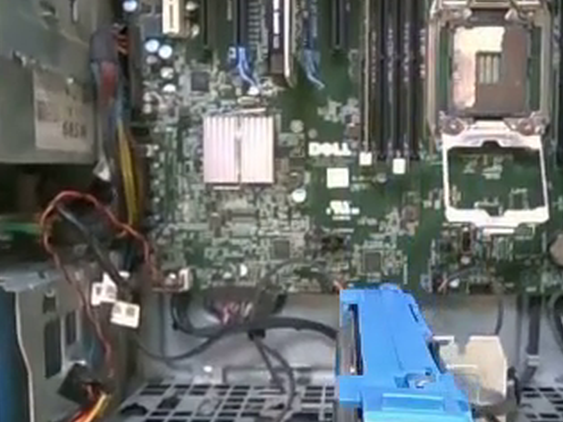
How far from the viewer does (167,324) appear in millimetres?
476

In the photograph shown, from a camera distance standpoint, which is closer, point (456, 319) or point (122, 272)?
point (122, 272)

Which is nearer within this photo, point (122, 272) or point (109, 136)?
point (109, 136)

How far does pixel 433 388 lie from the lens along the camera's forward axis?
4.95 inches

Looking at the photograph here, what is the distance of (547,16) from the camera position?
1.410 feet

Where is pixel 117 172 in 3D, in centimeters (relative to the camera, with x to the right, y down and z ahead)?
(-8.8, -2.0, 39.4)

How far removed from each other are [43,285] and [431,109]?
246 millimetres

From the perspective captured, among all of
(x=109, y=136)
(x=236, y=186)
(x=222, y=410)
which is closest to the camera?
(x=109, y=136)

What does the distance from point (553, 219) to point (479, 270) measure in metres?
0.057

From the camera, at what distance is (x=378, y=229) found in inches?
17.61

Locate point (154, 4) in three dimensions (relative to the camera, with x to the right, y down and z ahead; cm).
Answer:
(-7.8, -12.8, 45.2)

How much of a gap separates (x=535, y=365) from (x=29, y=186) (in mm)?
341

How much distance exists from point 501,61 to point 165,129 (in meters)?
0.214

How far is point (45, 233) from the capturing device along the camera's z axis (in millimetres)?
369

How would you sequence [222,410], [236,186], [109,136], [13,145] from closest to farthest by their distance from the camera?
[13,145], [109,136], [222,410], [236,186]

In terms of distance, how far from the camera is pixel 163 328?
1.564ft

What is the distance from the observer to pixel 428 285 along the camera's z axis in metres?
0.447

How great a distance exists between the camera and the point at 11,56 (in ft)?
1.082

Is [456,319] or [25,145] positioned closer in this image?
[25,145]

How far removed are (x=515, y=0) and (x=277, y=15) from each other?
15.6 cm

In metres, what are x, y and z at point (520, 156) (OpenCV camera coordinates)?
(0.151, -0.034, 0.436)

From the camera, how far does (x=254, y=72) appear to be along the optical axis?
0.449 meters

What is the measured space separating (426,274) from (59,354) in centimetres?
22.2
